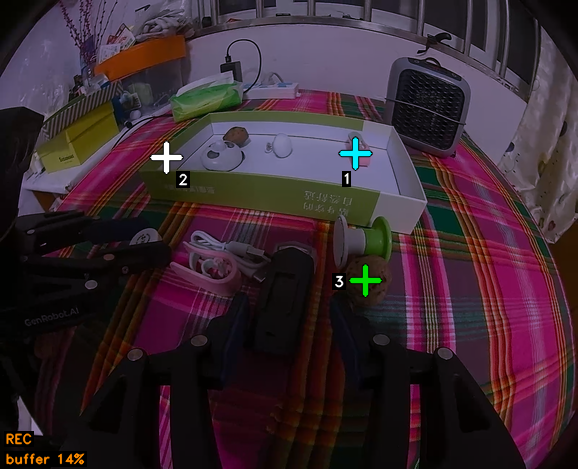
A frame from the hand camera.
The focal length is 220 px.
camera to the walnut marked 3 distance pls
10.8 centimetres
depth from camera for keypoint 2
19.6 centimetres
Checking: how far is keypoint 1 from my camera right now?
20.4 centimetres
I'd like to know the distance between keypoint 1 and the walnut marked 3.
14.8 centimetres
